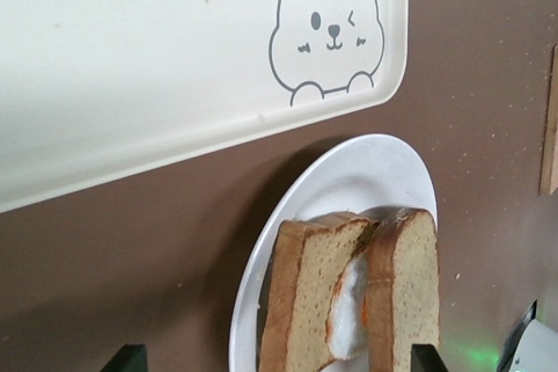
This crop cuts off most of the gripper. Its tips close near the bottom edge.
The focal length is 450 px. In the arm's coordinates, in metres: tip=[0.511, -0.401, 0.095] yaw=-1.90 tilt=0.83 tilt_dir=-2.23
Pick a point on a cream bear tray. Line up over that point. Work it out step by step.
Cream bear tray: at (115, 41)
Spot straight below the gripper: (151, 267)
Gap right in the picture: about -0.001 m
Gap up in the picture: about 0.110 m
Picture right, in the arm's axes = (cos(yaw), sin(yaw)) = (cos(-1.90), sin(-1.90)) = (-0.323, -0.946)
Picture up, in the arm's axes = (-sin(yaw), cos(yaw)) = (0.946, -0.323)
Move = gap right * picture right + gap up * picture up = -0.001 * (-0.323, -0.946) + 0.110 * (0.946, -0.323) = (0.104, -0.035) m
Target = tip + move = (0.511, -0.401) + (0.104, -0.035) = (0.615, -0.436) m
Length of the move = sqrt(0.104^2 + (-0.035)^2) = 0.110 m
Lined up before moving (within 0.02 m)? 0.110 >= 0.02, so no
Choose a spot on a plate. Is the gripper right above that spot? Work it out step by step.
Plate: at (372, 173)
Spot straight below the gripper: (151, 267)
Gap right in the picture: about 0.163 m
Gap up in the picture: about 0.014 m
Picture right, in the arm's axes = (cos(yaw), sin(yaw)) = (cos(-1.90), sin(-1.90)) = (-0.323, -0.946)
Picture up, in the arm's axes = (-sin(yaw), cos(yaw)) = (0.946, -0.323)
Move = gap right * picture right + gap up * picture up = 0.163 * (-0.323, -0.946) + 0.014 * (0.946, -0.323) = (-0.039, -0.159) m
Target = tip + move = (0.511, -0.401) + (-0.039, -0.159) = (0.472, -0.560) m
Length of the move = sqrt((-0.039)^2 + (-0.159)^2) = 0.164 m
Lined up (within 0.02 m)? 0.164 >= 0.02, so no
